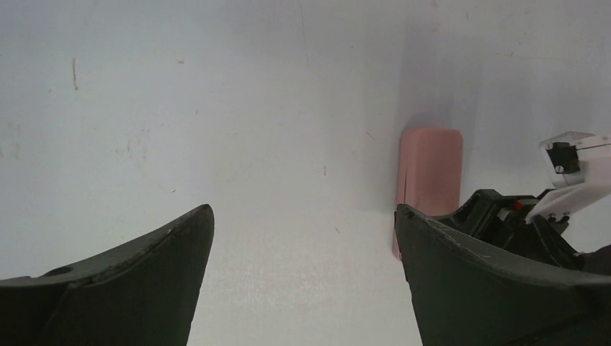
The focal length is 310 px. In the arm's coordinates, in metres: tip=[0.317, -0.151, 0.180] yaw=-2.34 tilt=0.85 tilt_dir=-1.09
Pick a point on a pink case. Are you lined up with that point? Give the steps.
Pink case: pixel (431, 144)
Going straight down, the gripper lands at: (248, 177)
Gap right in the picture ≈ 0.200 m
Gap up in the picture ≈ 0.032 m
Picture right, in the arm's axes = (cos(yaw), sin(yaw)) = (cos(-2.34), sin(-2.34)) = (-0.696, -0.718)
Picture up, in the arm's axes = (-sin(yaw), cos(yaw)) = (0.718, -0.696)
Move = gap right · picture right + gap up · picture up = 0.200 · (-0.696, -0.718) + 0.032 · (0.718, -0.696) = (-0.116, -0.166) m
Target = tip + move = (0.317, -0.151) + (-0.116, -0.166) = (0.201, -0.317) m
Length of the move = √((-0.116)² + (-0.166)²) = 0.203 m
Lined up (within 0.02 m)? 0.203 ≥ 0.02, so no
